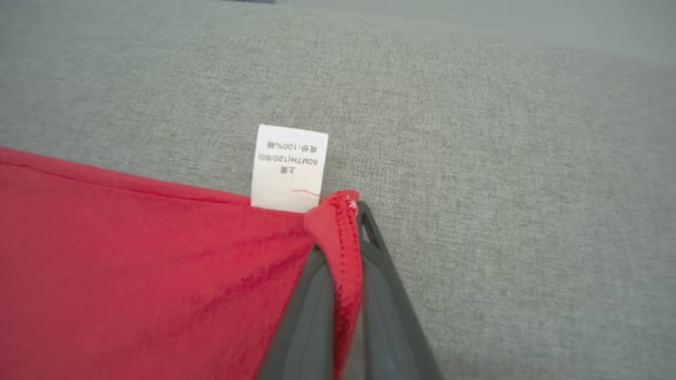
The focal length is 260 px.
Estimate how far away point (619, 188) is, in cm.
12.7
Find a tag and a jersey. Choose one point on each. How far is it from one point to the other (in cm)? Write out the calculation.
Tag: pixel (289, 167), depth ≈ 10.4 cm
Jersey: pixel (131, 254), depth ≈ 10.1 cm
Difference in the image plane ≈ 7.1 cm
Depth difference = 10.4 - 10.1 = 0.3 cm
Total distance = √(difference in the image plane² + depth difference²) = √(7.1² + 0.3²) = 7.1 cm
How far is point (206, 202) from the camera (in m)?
0.112
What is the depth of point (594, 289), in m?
0.105
